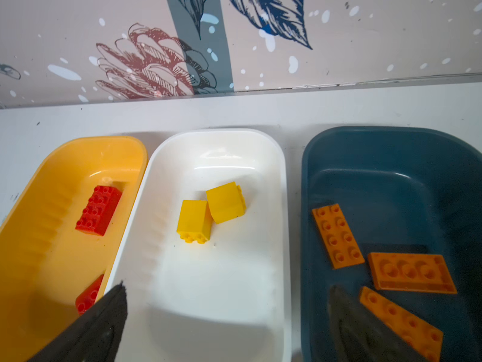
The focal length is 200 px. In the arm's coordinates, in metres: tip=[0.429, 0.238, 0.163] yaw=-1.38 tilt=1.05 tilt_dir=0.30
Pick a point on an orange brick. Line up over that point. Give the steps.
Orange brick: pixel (337, 236)
Where the gripper would land: (252, 309)
Error right in the image ≈ 0.098 m
Error up in the image ≈ 0.065 m
Image right, in the arm's axes = (cos(yaw), sin(yaw)) = (cos(-1.38), sin(-1.38)) = (0.190, -0.982)
Image up, in the arm's axes = (-sin(yaw), cos(yaw)) = (0.982, 0.190)
Move = error right * image right + error up * image up = 0.098 * (0.190, -0.982) + 0.065 * (0.982, 0.190) = (0.082, -0.084) m
Goal = tip + move = (0.429, 0.238) + (0.082, -0.084) = (0.511, 0.154) m
Length of the move = sqrt(0.082^2 + (-0.084)^2) = 0.117 m
Lined up already (within 0.02 m)? 0.117 >= 0.02, so no
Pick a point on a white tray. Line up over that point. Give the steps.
White tray: pixel (209, 294)
Where the gripper would land: (252, 309)
Error right in the image ≈ -0.048 m
Error up in the image ≈ 0.013 m
Image right, in the arm's axes = (cos(yaw), sin(yaw)) = (cos(-1.38), sin(-1.38)) = (0.190, -0.982)
Image up, in the arm's axes = (-sin(yaw), cos(yaw)) = (0.982, 0.190)
Move = error right * image right + error up * image up = -0.048 * (0.190, -0.982) + 0.013 * (0.982, 0.190) = (0.004, 0.050) m
Goal = tip + move = (0.429, 0.238) + (0.004, 0.050) = (0.433, 0.288) m
Length of the move = sqrt(0.004^2 + 0.050^2) = 0.050 m
Lined up already (within 0.02 m)? 0.050 >= 0.02, so no
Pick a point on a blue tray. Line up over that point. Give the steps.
Blue tray: pixel (418, 190)
Where the gripper would land: (252, 309)
Error right in the image ≈ 0.203 m
Error up in the image ≈ 0.114 m
Image right, in the arm's axes = (cos(yaw), sin(yaw)) = (cos(-1.38), sin(-1.38)) = (0.190, -0.982)
Image up, in the arm's axes = (-sin(yaw), cos(yaw)) = (0.982, 0.190)
Move = error right * image right + error up * image up = 0.203 * (0.190, -0.982) + 0.114 * (0.982, 0.190) = (0.151, -0.178) m
Goal = tip + move = (0.429, 0.238) + (0.151, -0.178) = (0.580, 0.060) m
Length of the move = sqrt(0.151^2 + (-0.178)^2) = 0.233 m
Lined up already (within 0.02 m)? 0.233 >= 0.02, so no
